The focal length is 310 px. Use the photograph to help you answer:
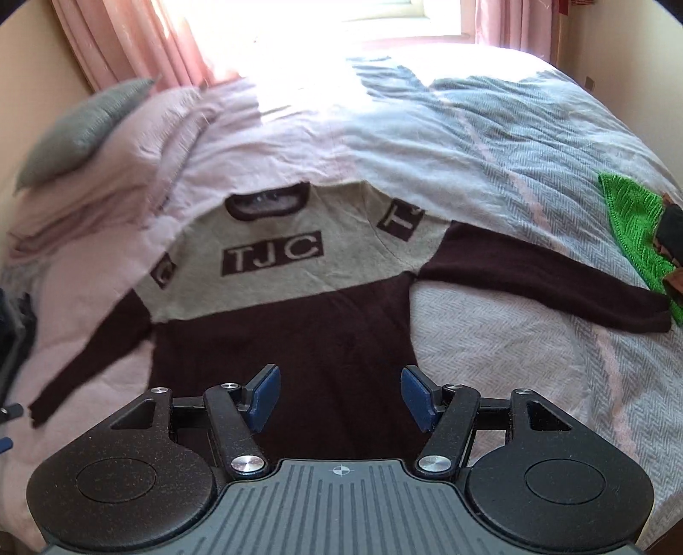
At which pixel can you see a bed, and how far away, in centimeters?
(533, 141), 51.9 centimeters

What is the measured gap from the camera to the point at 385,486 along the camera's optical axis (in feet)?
0.172

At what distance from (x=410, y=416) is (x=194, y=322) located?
325mm

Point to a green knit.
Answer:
(631, 221)

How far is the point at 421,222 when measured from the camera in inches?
17.71

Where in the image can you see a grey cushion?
(85,124)

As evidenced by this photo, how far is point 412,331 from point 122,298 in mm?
503

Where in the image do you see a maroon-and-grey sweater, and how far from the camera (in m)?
(299, 325), 0.396 m

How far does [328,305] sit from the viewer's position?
0.405 metres

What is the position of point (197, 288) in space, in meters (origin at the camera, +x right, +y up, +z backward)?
(-0.220, 0.013, -0.470)

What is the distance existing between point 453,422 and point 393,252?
371mm

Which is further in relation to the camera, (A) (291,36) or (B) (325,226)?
(A) (291,36)

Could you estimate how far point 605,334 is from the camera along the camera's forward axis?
11.93 inches

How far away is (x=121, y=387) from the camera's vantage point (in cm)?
40.4

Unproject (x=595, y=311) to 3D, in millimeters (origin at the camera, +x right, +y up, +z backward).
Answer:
(341, -19, -316)

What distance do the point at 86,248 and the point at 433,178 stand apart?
0.808m

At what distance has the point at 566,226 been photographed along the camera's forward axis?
0.399 meters

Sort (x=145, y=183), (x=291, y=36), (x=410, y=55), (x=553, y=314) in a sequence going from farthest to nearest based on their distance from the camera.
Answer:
1. (x=291, y=36)
2. (x=410, y=55)
3. (x=145, y=183)
4. (x=553, y=314)

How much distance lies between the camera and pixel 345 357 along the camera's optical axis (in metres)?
0.356

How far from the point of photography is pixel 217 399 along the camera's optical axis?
87mm

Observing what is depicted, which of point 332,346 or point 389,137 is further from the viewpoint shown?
point 389,137
